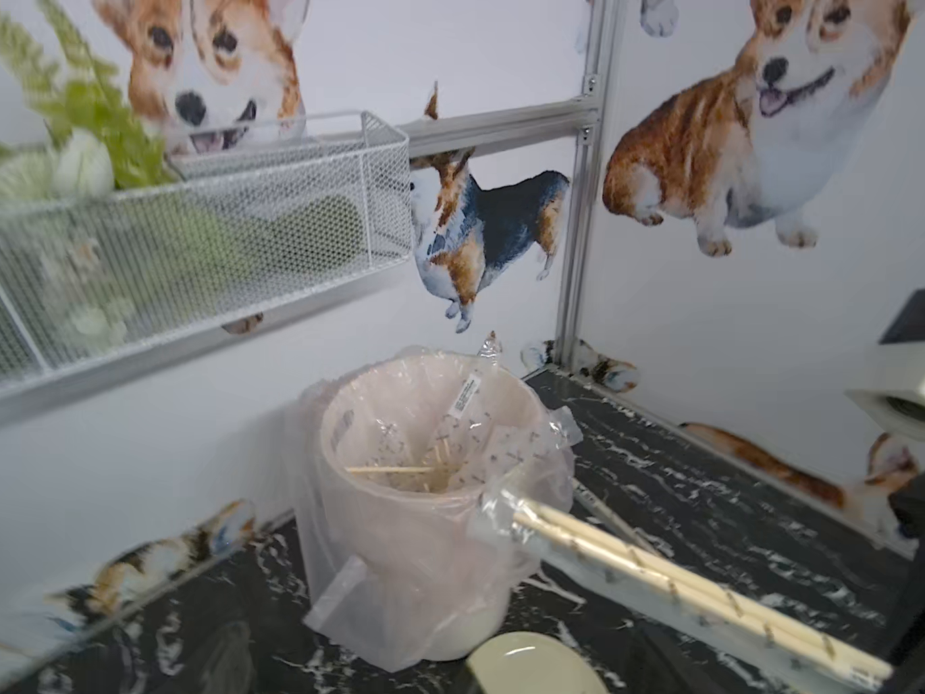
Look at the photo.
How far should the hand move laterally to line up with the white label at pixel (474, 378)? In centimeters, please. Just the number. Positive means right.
3.4
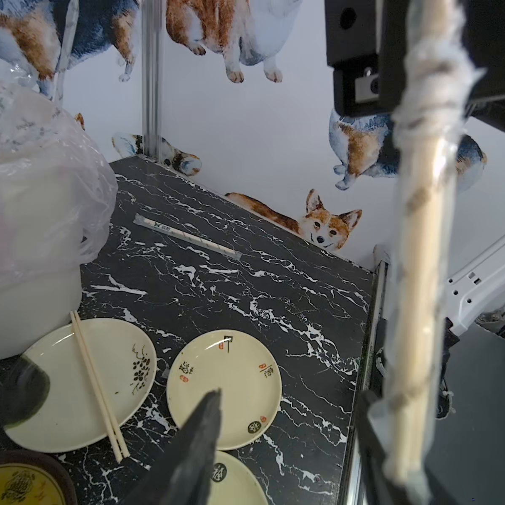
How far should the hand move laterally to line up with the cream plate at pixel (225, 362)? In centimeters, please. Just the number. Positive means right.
-9.5
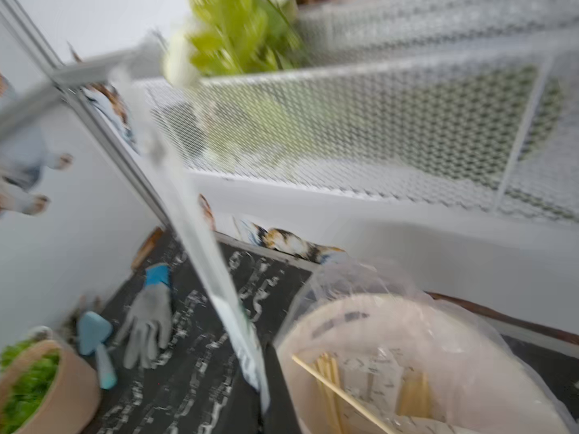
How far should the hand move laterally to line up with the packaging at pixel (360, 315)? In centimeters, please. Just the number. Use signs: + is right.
8.5
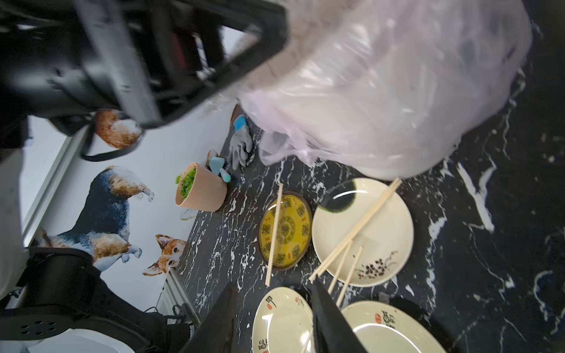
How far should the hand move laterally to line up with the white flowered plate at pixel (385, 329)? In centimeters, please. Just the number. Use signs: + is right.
13.1
